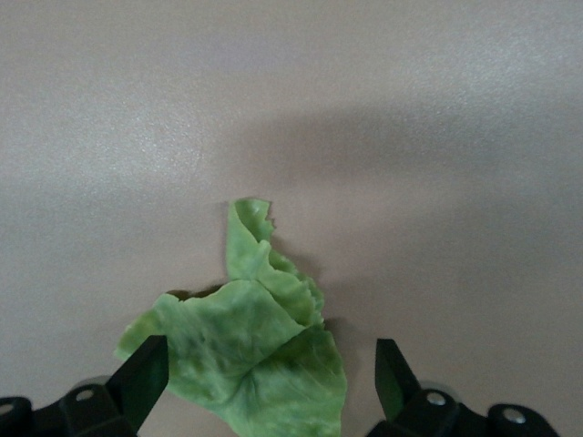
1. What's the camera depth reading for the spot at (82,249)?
It's roughly 6.3 inches from the lens.
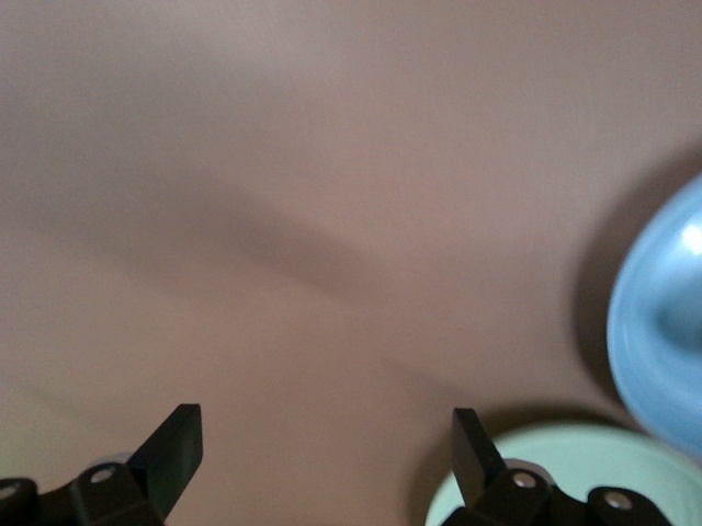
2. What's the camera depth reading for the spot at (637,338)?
It's roughly 9.8 inches from the lens.
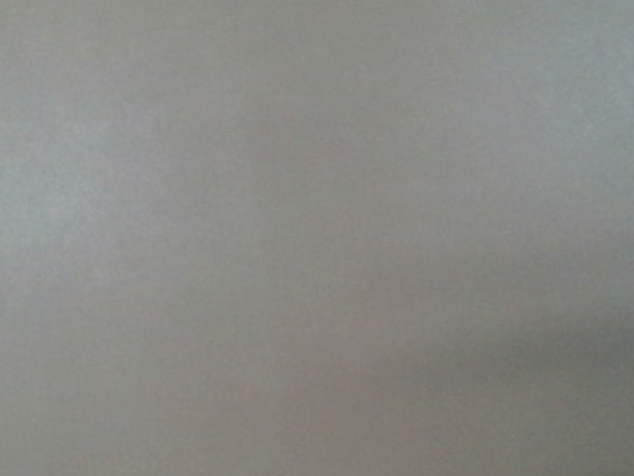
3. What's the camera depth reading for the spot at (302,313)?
It's roughly 25.3 inches from the lens.
